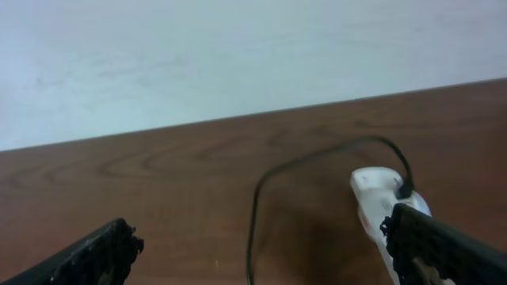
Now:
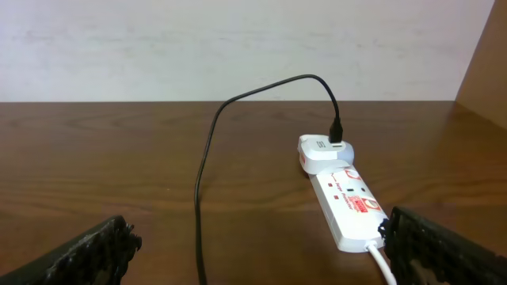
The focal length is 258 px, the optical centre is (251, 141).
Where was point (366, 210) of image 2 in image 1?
out of view
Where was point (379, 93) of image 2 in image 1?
[440, 77]
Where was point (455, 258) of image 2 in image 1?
on the gripper
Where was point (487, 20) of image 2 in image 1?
out of view
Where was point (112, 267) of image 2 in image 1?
on the gripper
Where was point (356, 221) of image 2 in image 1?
out of view
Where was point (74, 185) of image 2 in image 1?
hidden
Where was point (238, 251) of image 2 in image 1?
out of view
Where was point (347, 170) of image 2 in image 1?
hidden
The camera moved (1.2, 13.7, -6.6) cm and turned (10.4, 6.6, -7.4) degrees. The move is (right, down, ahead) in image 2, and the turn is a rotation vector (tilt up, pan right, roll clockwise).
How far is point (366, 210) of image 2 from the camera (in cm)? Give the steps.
Same point in image 1: out of view, so can't triangulate
Depth by eye ≈ 29.5 cm
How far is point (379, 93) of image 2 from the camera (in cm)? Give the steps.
Same point in image 1: (440, 77)
Lens distortion: small
Corrected for the turn = (440, 77) rotated by (-10.4, -6.6, 7.4) degrees = (398, 148)
Parallax in y = 148 - 93 = 55 px
Pixels from centre = 148 - 141 = 7 px
Depth = (focal length · move down - pixels from centre · move ahead) / parallax = (258 · 13.7 - 7 · (-6.6)) / 55 = (3534.6 - (-46.2)) / 55 = 3580.8 / 55 = 65.1 cm
